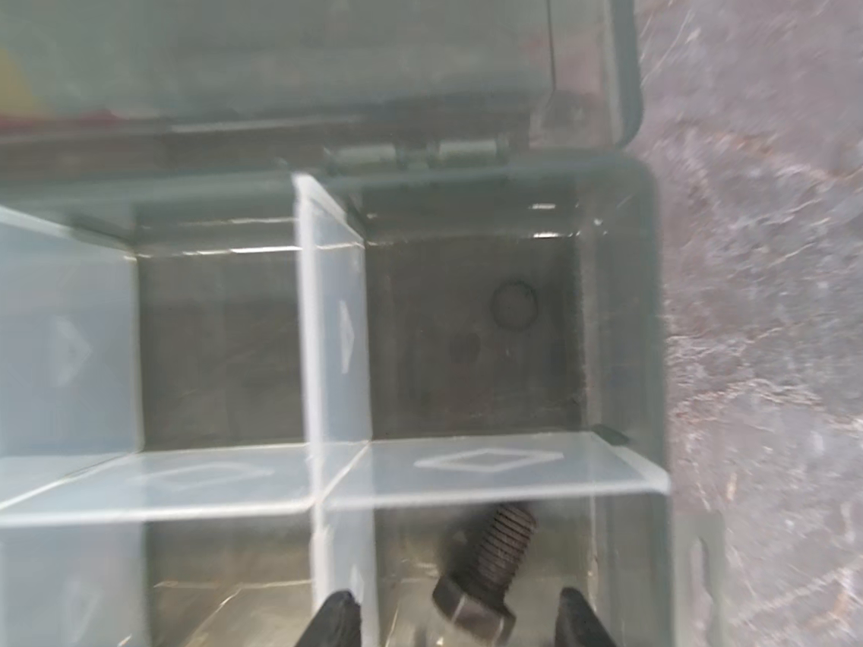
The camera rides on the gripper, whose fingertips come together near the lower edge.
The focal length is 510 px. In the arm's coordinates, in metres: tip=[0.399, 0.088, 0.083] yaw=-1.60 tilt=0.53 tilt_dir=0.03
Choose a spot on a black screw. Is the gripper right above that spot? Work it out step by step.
Black screw: pixel (498, 547)
Going straight down, the gripper lands at: (459, 524)
Offset right in the picture ≈ 0.012 m
Offset up in the picture ≈ -0.005 m
Picture right, in the arm's axes = (cos(yaw), sin(yaw)) = (cos(-1.60), sin(-1.60)) = (-0.029, -1.000)
Picture up, in the arm's axes = (-sin(yaw), cos(yaw)) = (1.000, -0.029)
Move = offset right × picture right + offset up × picture up = 0.012 × (-0.029, -1.000) + (-0.005) × (1.000, -0.029) = (-0.005, -0.012) m
New position = tip + move = (0.399, 0.088) + (-0.005, -0.012) = (0.394, 0.076) m
Length of the move = √((-0.005)² + (-0.012)²) = 0.013 m
Lined up (within 0.02 m)? 0.013 < 0.02, so yes
